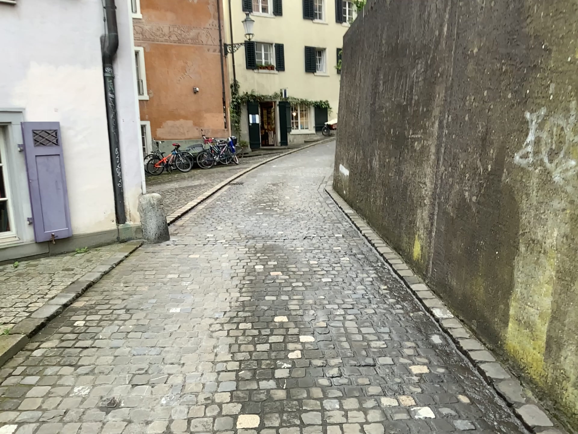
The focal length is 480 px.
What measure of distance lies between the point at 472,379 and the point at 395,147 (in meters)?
2.81

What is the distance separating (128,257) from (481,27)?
143 inches

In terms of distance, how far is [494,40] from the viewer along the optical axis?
2.90 meters

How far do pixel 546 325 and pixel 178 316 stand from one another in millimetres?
2300

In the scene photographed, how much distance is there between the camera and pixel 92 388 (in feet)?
8.32

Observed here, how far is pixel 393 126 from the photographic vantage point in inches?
195

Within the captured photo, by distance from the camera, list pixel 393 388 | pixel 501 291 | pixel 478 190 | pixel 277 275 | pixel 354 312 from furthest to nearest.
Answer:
pixel 277 275
pixel 354 312
pixel 478 190
pixel 501 291
pixel 393 388

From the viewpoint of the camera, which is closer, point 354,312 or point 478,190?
point 478,190

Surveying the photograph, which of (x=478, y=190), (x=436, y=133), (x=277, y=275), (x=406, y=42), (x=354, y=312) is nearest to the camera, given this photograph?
(x=478, y=190)

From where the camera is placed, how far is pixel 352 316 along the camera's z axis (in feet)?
11.1

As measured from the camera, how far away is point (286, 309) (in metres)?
3.51

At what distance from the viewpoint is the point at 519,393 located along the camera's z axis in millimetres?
2371

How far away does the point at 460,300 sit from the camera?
3205 mm

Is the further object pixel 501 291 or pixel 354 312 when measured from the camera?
pixel 354 312

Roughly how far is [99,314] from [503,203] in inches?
109

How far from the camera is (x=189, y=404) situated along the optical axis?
2.41m

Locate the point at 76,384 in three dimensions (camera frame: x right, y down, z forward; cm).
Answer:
(-111, 89, 258)

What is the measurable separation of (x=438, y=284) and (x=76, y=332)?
2.57 metres

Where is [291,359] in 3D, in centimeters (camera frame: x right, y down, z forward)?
(4, 83, 282)

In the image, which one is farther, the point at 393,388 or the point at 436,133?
the point at 436,133

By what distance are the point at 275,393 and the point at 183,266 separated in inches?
88.4

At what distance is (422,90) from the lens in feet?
13.6

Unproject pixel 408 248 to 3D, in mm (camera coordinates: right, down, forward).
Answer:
(1125, 284, 4348)
